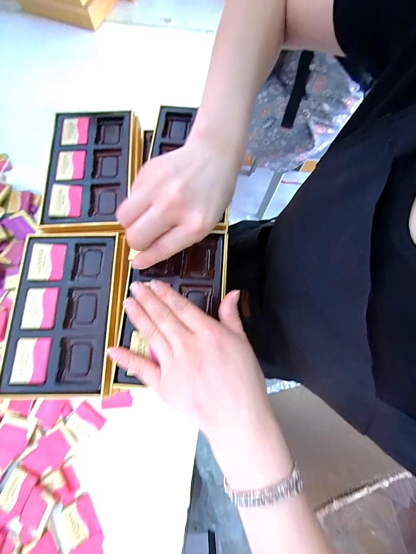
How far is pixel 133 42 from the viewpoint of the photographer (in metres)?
0.50

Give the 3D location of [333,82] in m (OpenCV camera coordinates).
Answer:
(0.309, -0.482, 0.557)

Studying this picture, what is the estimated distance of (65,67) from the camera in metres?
0.53

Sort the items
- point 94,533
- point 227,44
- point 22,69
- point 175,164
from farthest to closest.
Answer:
point 22,69 > point 94,533 > point 227,44 > point 175,164

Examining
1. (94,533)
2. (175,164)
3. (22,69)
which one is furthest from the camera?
(22,69)

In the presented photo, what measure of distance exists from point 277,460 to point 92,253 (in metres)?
0.25

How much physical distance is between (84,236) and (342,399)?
0.29 meters

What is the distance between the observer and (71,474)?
0.865ft

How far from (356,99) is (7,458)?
0.97 metres

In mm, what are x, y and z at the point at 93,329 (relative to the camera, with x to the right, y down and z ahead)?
(-115, 52, 226)

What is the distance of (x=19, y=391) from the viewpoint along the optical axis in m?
0.21

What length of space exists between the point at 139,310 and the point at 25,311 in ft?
0.39

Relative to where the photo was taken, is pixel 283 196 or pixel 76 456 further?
pixel 283 196

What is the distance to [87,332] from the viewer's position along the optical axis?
22.5cm

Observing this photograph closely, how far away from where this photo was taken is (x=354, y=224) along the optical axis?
0.17 meters

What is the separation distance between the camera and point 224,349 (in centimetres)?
18.3

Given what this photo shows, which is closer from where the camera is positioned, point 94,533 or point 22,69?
point 94,533

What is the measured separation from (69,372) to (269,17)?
39.4 cm

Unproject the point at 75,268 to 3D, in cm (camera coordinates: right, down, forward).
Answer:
(-14.1, -0.9, 23.9)

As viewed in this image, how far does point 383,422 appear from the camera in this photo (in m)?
0.15

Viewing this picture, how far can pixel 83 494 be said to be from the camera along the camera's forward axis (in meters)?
0.26

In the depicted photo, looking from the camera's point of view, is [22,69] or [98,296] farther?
[22,69]

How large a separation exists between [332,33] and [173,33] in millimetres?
407
